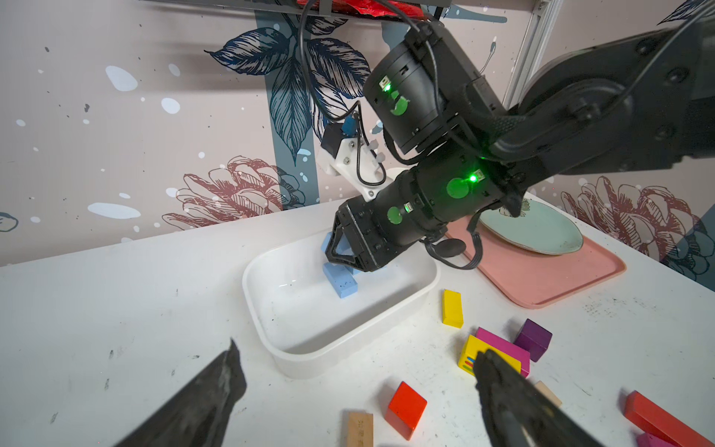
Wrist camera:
[request] Give the straight-line distance between the red block seen at <406, 408> and the tool tip. Use mm.
[reply] 196 millimeters
[request] From the wrist camera view, how far is the blue block seen at <336, 272> from the fingertips (mm)?
[reply] 296 millimeters
[request] Tell me whether the white tray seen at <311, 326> is left or right of the end effector.
[reply] left
